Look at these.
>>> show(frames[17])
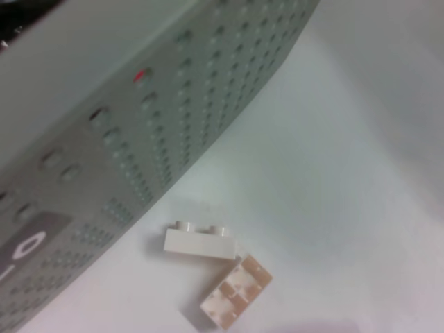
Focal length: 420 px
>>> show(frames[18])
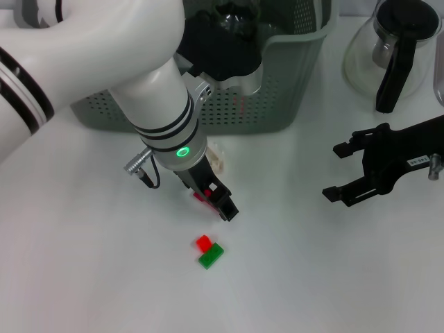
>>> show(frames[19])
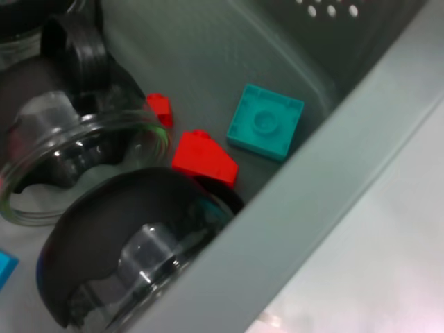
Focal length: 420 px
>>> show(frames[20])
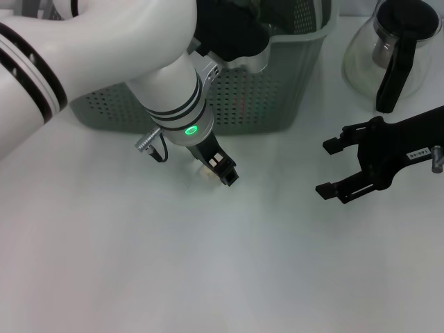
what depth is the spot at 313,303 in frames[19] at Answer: About 8.0 in
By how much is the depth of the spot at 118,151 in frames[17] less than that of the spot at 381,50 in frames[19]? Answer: 3.6 in
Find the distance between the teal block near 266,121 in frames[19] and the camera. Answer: About 8.7 in
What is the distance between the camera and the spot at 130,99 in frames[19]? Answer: About 6.7 in
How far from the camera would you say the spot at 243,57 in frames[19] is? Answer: About 9.4 in
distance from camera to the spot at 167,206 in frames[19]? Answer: About 5.8 in
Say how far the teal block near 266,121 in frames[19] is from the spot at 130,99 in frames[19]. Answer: About 3.1 in
